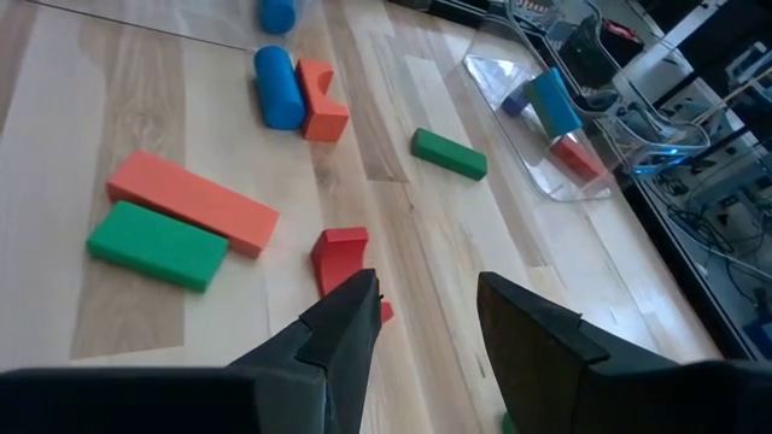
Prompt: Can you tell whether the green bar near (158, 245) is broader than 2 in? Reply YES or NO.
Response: NO

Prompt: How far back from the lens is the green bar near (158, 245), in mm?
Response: I'd estimate 205 mm.

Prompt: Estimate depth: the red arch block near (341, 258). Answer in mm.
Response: I'd estimate 246 mm.

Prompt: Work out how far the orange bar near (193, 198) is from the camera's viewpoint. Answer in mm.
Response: The depth is 227 mm.

